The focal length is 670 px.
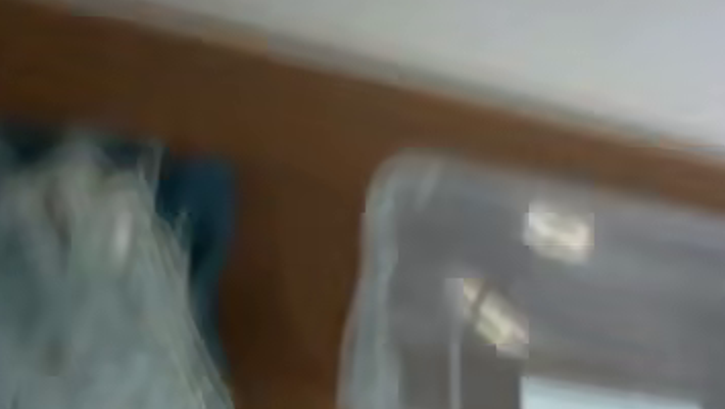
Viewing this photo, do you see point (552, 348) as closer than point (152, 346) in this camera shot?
No

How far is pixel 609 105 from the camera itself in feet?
2.053

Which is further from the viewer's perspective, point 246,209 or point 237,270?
point 246,209

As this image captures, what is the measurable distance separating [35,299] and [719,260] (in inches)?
15.28

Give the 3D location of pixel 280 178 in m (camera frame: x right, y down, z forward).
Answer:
(-0.065, -0.019, 0.516)

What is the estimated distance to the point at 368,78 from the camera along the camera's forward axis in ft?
2.032

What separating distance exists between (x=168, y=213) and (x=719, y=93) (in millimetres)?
468

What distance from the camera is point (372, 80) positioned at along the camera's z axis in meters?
0.619

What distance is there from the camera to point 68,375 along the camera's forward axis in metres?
0.288

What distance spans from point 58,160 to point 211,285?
0.461 feet

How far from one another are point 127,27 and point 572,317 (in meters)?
0.440

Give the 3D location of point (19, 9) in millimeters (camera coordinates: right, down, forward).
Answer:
(-305, -175, 567)

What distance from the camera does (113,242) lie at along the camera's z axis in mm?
321

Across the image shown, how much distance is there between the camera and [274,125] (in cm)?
55.1

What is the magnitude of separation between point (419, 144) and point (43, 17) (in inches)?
13.77

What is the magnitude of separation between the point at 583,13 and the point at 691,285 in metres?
0.236

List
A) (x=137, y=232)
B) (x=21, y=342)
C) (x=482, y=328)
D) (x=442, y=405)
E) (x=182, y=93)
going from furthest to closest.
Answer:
(x=182, y=93) > (x=482, y=328) > (x=442, y=405) > (x=137, y=232) > (x=21, y=342)

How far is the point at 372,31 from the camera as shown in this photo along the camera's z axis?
59.4 cm

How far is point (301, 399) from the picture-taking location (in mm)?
404

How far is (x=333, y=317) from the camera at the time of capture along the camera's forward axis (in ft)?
1.468

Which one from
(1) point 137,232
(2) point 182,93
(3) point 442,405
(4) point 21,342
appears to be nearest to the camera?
(4) point 21,342

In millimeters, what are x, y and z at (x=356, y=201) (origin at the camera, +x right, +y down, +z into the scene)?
(-6, -2, 520)

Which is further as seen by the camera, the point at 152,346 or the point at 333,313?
the point at 333,313
